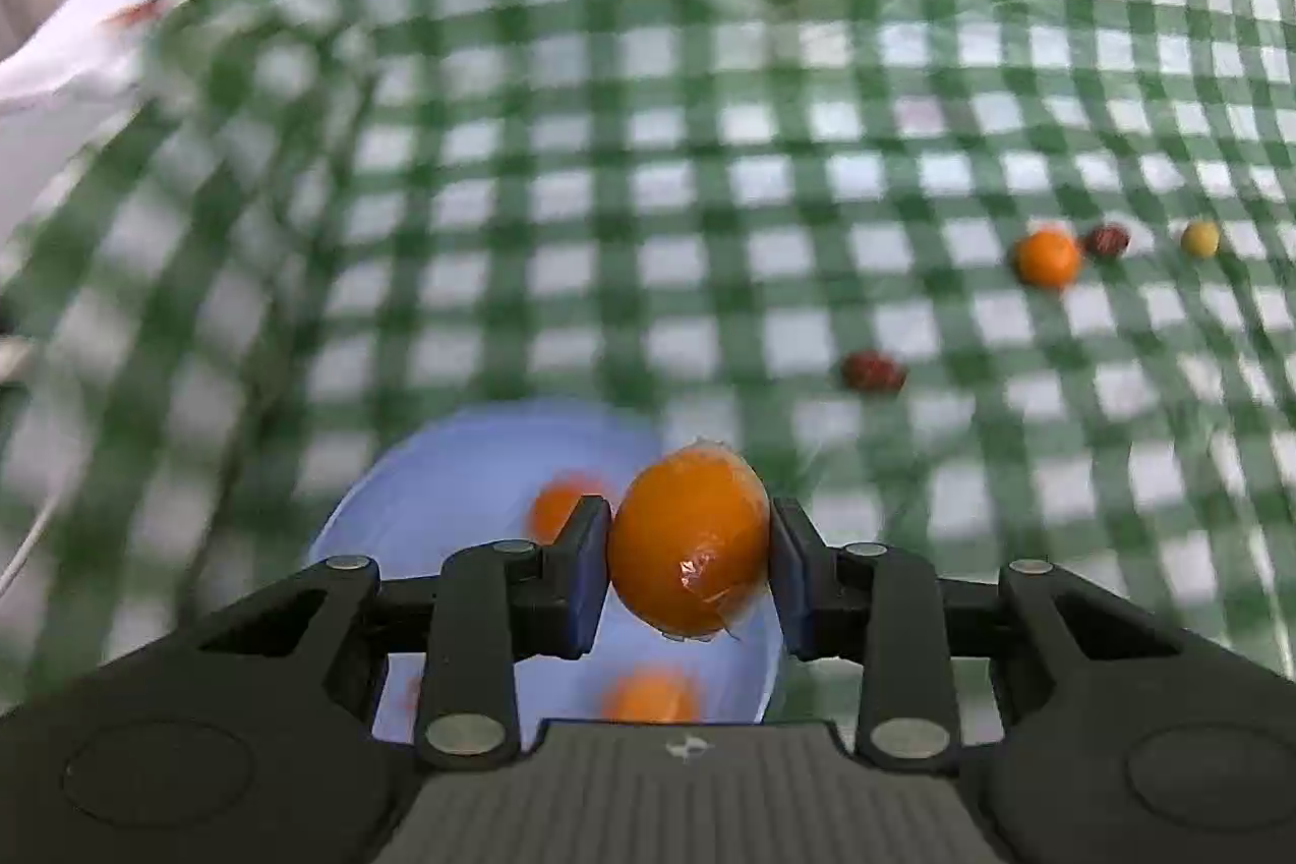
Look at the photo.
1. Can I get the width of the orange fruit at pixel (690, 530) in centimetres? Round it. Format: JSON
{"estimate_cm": 3}
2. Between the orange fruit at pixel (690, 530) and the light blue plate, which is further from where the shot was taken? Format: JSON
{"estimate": "light blue plate"}
